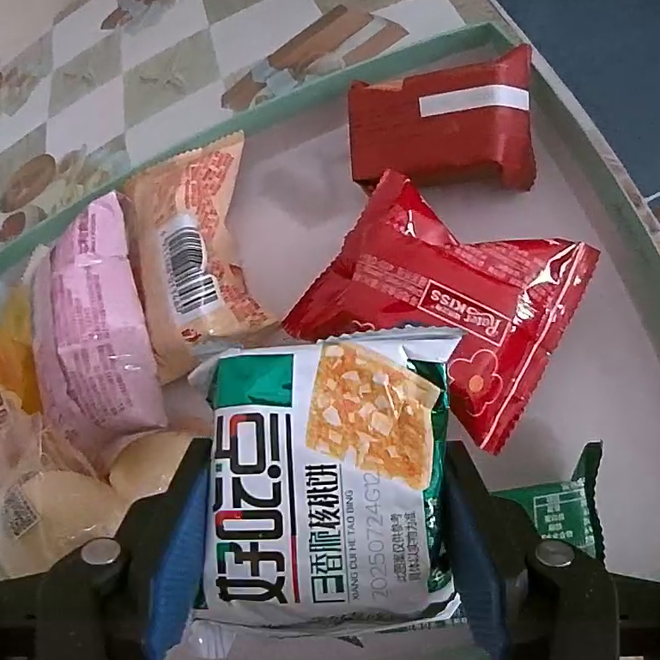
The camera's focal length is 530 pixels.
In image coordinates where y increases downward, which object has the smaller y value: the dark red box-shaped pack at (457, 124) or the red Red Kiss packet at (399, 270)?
The dark red box-shaped pack.
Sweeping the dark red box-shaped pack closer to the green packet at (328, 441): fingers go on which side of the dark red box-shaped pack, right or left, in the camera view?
Right.
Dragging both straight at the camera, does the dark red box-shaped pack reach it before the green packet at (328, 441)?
No.
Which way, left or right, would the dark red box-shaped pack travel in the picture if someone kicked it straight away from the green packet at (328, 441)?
Right.
